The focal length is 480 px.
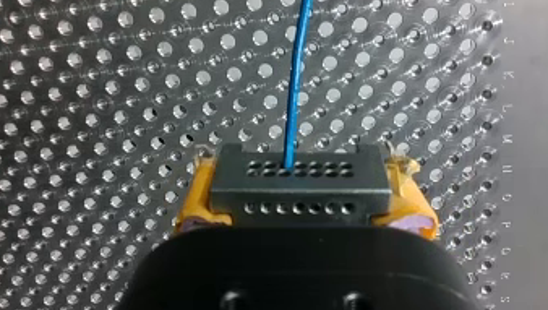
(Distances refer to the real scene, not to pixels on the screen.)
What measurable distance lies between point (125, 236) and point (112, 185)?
41mm

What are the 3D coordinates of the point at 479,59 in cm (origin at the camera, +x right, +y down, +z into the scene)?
(12.0, -5.6, 27.9)

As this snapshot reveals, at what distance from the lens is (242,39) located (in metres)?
0.294

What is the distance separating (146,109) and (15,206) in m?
0.133

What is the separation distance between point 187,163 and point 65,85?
92 millimetres

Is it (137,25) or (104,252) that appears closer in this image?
(137,25)

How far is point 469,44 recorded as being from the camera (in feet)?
0.906

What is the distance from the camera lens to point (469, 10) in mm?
269

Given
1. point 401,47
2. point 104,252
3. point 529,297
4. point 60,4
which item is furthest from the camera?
point 104,252

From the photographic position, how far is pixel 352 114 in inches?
11.90

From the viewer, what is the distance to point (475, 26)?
27.2 cm

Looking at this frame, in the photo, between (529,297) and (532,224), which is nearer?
(532,224)

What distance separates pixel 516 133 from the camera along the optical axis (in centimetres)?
29.2

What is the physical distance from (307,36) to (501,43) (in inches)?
4.41

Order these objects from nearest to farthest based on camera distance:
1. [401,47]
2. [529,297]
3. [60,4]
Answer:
[401,47] < [60,4] < [529,297]

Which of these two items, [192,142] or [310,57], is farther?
[192,142]

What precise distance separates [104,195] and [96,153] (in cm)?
3.2

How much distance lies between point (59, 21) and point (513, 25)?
0.271 metres

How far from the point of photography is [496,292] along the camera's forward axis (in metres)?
0.337

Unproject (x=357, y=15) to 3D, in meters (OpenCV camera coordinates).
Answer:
(0.049, -0.081, 0.279)

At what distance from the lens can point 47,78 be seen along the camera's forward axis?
1.060ft

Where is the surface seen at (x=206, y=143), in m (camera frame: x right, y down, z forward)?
(-0.045, -0.008, 0.325)

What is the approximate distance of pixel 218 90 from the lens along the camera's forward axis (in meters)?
0.309
